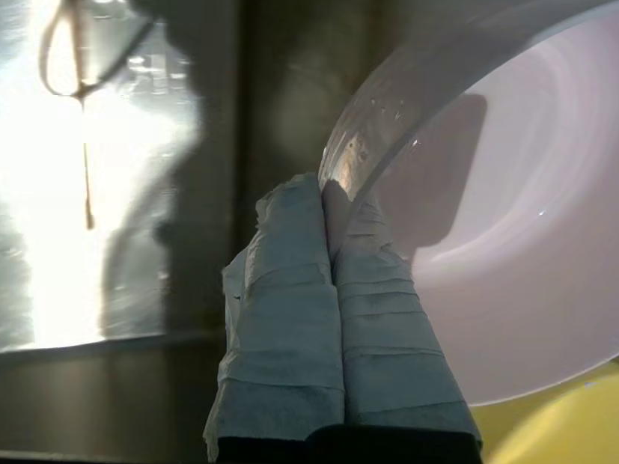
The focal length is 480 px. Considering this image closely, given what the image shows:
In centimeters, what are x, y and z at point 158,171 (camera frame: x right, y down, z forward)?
(-12.6, -5.0, 39.2)

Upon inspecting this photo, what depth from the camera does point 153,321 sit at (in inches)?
17.16

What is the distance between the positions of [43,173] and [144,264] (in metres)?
0.113

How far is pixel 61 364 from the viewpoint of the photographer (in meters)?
0.410

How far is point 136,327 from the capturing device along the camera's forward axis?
43.2cm

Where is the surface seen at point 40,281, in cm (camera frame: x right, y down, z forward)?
(-22.8, 4.1, 39.1)

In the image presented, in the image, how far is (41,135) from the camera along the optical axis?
0.352 m

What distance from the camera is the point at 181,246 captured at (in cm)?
42.3

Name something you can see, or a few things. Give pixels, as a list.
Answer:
- yellow bowl (587, 429)
- pale pink bowl (579, 199)

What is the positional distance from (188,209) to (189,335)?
0.403ft

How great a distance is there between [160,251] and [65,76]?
16.0 centimetres

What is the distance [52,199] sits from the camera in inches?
14.66

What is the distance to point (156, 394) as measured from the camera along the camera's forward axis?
1.334 ft

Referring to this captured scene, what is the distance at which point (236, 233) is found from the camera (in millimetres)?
435

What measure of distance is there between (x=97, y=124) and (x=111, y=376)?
21.6 cm
